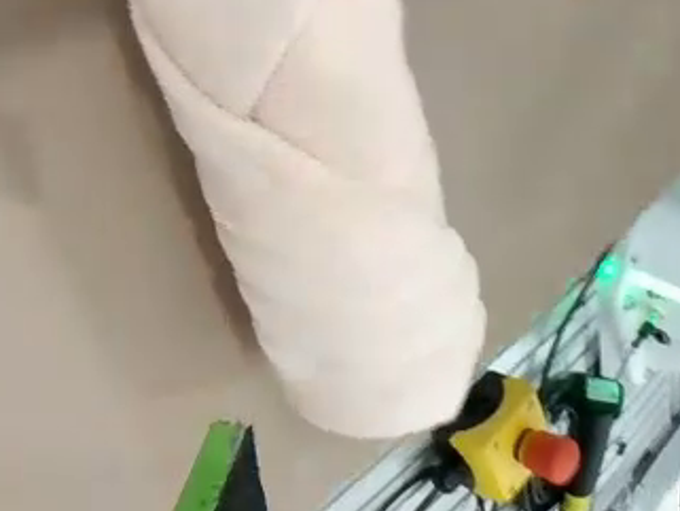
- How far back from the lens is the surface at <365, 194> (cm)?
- 20.7 centimetres
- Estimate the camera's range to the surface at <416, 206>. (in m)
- 0.217 metres
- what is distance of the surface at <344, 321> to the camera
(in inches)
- 8.8 inches
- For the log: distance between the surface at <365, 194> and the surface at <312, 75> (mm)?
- 37 millimetres
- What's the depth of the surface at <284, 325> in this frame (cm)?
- 23.3 centimetres
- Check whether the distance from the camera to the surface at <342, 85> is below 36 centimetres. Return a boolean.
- True
